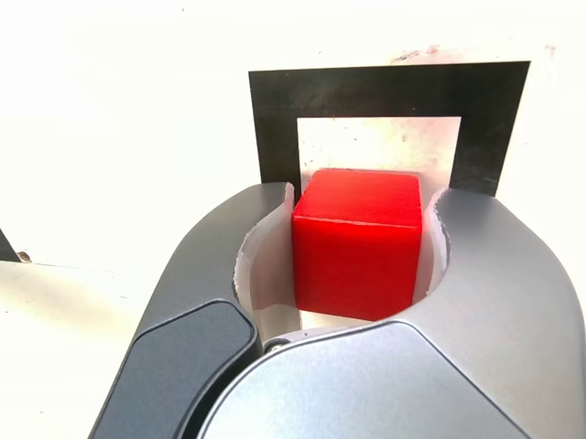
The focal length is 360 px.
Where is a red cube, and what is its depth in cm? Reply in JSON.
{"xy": [357, 219], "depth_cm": 11.2}
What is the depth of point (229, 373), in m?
0.064
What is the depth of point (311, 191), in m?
0.131
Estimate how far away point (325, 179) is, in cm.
14.0
